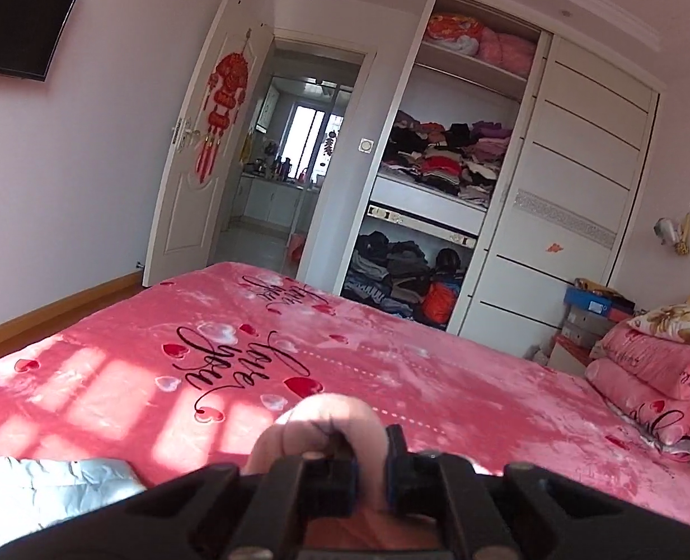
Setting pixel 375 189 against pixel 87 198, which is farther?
pixel 375 189

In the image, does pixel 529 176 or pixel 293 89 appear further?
pixel 293 89

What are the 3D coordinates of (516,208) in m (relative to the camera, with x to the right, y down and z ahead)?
(0.936, -0.421, 2.163)

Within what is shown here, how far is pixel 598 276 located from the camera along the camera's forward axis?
7.004 ft

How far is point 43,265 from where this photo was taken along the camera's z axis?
4.628 feet

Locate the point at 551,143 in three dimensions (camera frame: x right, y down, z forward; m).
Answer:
(1.137, -0.810, 2.069)

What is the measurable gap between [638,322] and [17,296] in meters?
2.335

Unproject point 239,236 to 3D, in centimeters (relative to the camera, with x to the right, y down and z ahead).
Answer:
(-91.8, -39.2, 357.3)

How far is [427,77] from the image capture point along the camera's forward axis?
2369 millimetres

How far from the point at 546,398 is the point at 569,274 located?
1.395m

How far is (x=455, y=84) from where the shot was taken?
7.720 feet

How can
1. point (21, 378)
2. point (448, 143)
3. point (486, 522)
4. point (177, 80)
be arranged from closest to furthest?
point (486, 522)
point (21, 378)
point (177, 80)
point (448, 143)

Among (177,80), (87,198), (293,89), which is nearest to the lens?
(87,198)

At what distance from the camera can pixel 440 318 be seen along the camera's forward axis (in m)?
2.335

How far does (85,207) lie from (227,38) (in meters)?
1.317

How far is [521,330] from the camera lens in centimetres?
223.8

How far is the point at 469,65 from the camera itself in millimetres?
2145

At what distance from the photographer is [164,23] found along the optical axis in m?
1.616

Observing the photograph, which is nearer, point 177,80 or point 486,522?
point 486,522

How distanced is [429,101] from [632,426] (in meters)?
2.120

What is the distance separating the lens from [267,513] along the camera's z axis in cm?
6.9

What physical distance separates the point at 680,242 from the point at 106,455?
220.0 centimetres

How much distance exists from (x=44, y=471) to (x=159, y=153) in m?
2.085
